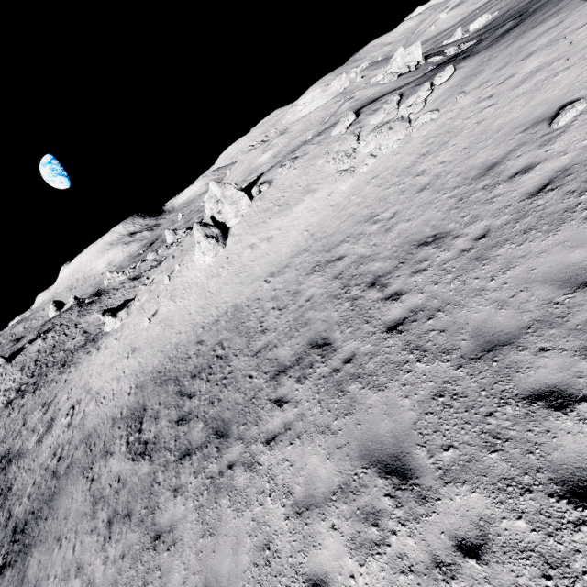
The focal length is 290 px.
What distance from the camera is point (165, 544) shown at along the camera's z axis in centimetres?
739

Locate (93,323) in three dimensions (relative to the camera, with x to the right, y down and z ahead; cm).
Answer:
(-2955, 440, 4328)

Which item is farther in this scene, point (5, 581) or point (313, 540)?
point (5, 581)

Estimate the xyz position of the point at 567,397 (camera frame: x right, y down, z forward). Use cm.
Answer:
(337, 128, 362)

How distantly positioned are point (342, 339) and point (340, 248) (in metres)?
5.05

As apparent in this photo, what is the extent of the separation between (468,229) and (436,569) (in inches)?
260

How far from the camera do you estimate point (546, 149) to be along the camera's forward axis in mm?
6918

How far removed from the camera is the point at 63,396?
25.8 metres

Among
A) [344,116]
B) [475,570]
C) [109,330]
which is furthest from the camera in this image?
[109,330]

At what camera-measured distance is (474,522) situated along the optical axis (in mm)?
3467

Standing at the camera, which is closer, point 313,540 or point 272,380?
point 313,540

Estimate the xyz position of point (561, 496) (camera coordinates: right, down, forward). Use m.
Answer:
(2.82, 2.13, 3.08)

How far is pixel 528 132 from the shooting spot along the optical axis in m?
7.75

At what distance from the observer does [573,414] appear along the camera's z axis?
3467mm

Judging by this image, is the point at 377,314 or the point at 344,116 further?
the point at 344,116

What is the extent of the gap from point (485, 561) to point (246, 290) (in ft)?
47.5

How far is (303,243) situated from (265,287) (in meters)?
2.99

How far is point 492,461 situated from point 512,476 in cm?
26

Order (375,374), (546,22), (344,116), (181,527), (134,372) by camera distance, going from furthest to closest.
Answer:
(344,116) → (134,372) → (546,22) → (181,527) → (375,374)

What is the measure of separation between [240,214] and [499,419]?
21.0 metres

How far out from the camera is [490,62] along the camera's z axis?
1207 centimetres

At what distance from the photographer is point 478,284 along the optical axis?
5875mm

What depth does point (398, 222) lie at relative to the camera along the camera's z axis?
32.7ft
